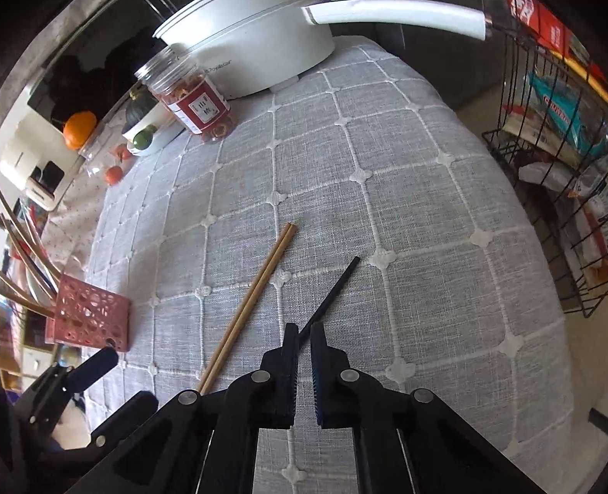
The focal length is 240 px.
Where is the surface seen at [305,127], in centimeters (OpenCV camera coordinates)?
(0.1, -12.2, 22.0)

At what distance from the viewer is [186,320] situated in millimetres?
181

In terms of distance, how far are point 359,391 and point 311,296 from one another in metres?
0.09

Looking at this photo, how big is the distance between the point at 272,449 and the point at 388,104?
306 millimetres

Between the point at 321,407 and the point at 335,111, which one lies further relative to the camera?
the point at 335,111

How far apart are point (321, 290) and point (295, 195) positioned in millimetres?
81

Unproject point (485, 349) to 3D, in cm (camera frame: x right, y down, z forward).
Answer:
(10.4, 5.5, 9.7)

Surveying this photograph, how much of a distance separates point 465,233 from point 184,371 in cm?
23.7

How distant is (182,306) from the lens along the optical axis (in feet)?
0.62

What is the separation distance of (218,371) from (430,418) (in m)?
0.15

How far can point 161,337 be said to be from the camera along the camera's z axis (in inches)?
7.25

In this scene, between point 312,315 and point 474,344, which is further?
point 312,315

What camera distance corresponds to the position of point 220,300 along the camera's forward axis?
0.577 ft

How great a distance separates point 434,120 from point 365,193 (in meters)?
0.11

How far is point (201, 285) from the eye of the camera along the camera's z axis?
189 mm

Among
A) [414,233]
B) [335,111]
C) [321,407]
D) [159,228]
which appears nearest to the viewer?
[321,407]

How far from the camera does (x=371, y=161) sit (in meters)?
0.18

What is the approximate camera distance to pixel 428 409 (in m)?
0.05

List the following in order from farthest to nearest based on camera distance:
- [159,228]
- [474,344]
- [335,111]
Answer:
[159,228], [335,111], [474,344]

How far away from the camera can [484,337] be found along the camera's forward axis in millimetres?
100

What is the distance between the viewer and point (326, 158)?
194 millimetres

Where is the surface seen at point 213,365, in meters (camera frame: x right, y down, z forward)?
(-0.067, 0.086, 0.151)

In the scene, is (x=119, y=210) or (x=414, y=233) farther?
(x=119, y=210)
